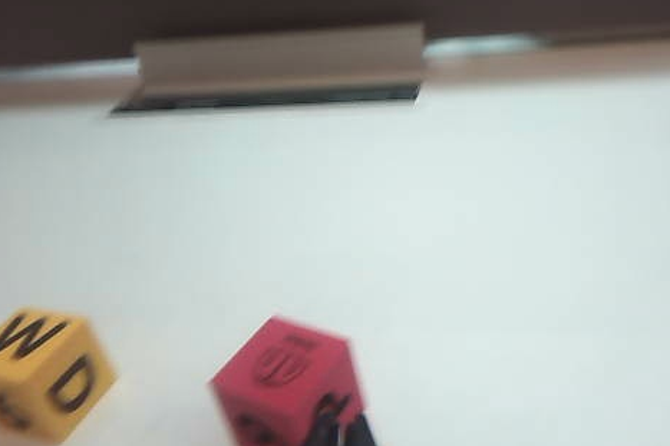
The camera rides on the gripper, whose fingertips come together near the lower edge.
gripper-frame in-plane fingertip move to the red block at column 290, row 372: left: 5.0 centimetres; down: 15.8 centimetres
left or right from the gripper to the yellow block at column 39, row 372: left
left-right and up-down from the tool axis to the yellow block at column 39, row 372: left: 18.7 centimetres; down: 18.0 centimetres
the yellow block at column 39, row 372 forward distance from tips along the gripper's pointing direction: 17.6 centimetres
